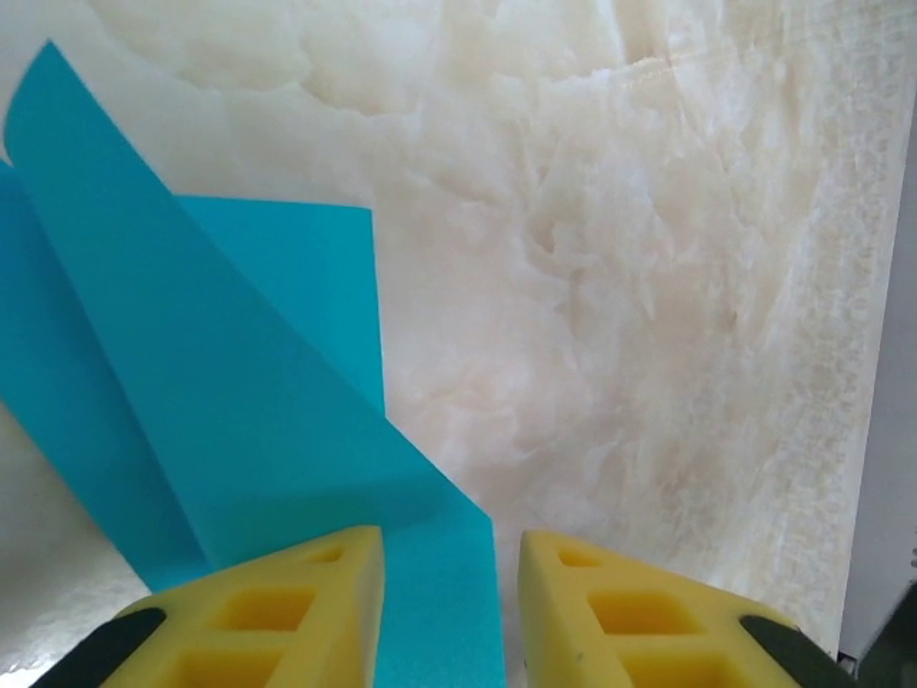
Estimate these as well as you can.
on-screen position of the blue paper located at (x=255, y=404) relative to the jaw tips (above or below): Above.
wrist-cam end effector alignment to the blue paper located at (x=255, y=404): 30 mm left, then 27 mm up.
